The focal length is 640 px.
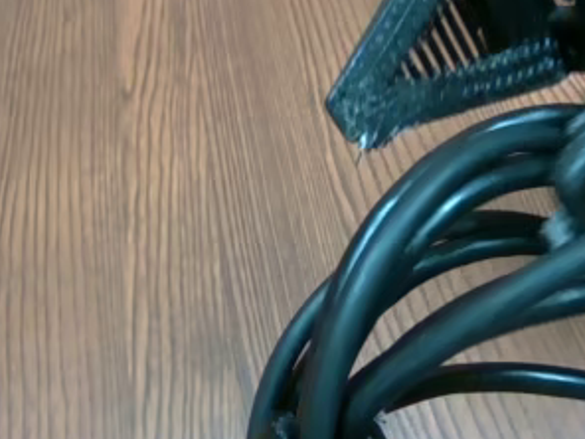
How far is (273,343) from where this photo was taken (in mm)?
423

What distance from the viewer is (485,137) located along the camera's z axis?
0.296ft

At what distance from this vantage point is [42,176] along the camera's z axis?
1.847 ft

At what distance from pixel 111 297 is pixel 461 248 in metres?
0.413

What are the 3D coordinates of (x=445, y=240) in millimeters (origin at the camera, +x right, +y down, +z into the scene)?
(24, 3, 98)

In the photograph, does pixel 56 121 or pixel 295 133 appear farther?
pixel 56 121

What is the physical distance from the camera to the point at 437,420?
1.216 feet

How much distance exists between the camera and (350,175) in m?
0.478

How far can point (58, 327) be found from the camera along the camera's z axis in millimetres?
476

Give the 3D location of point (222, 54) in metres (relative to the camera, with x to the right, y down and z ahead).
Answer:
(-0.062, -0.149, 0.586)

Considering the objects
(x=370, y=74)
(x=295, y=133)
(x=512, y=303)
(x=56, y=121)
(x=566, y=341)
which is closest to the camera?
(x=512, y=303)

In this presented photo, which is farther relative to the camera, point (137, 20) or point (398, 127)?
point (137, 20)

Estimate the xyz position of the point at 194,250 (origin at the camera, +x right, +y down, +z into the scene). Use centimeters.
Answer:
(-7.1, 2.3, 48.0)

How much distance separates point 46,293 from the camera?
1.625ft

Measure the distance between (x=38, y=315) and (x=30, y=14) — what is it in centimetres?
36.7

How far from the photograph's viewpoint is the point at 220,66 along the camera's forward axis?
57.9 centimetres

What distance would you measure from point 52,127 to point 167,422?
0.308 m

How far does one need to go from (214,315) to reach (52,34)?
38.7 centimetres

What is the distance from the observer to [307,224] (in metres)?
0.466

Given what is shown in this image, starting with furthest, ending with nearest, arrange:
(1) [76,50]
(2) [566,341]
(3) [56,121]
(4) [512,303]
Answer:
(1) [76,50], (3) [56,121], (2) [566,341], (4) [512,303]

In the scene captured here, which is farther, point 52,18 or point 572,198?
point 52,18

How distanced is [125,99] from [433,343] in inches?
21.25

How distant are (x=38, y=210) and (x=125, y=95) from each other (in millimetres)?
128
